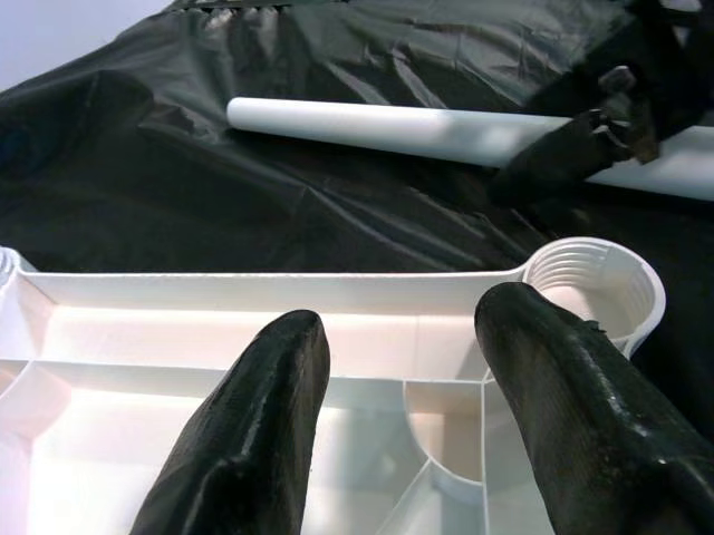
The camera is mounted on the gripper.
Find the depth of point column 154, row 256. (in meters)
0.311 meters
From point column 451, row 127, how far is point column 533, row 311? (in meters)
0.249 meters
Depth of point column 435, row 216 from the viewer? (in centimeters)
29.6 centimeters
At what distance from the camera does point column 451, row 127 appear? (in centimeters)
30.7 centimeters
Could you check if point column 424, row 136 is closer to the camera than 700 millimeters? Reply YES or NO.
YES
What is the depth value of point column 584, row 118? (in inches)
8.8 inches
